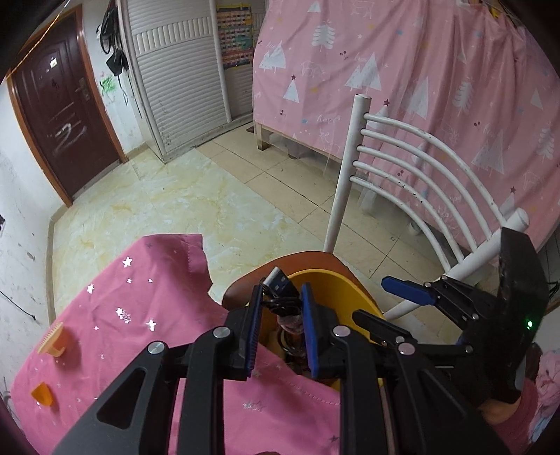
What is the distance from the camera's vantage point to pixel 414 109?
71.3 centimetres

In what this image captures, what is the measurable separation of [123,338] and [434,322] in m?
1.214

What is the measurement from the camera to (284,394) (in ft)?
0.526

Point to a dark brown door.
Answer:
(60,119)

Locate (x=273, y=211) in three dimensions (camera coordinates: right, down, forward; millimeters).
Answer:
(-44, -166, 1273)

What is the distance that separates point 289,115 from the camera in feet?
3.964

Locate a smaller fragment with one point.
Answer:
(41,394)

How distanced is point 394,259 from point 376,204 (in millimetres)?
342

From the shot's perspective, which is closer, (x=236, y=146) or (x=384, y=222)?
(x=384, y=222)

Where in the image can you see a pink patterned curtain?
(438,88)

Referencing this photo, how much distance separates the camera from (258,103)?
1301 millimetres

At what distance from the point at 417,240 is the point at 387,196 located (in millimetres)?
978

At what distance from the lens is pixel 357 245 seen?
3.679ft

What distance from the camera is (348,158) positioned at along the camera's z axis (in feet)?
1.298

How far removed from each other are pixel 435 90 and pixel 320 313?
3.434 feet

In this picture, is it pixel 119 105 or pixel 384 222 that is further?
pixel 119 105

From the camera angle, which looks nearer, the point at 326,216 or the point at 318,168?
the point at 326,216

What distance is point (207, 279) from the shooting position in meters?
0.303

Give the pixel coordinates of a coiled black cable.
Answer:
[280, 301]

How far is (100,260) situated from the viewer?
1085 mm

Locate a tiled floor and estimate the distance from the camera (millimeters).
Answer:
[196,203], 1336 millimeters

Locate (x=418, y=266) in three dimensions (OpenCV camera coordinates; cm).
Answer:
(77.7, 15.5, 103.0)
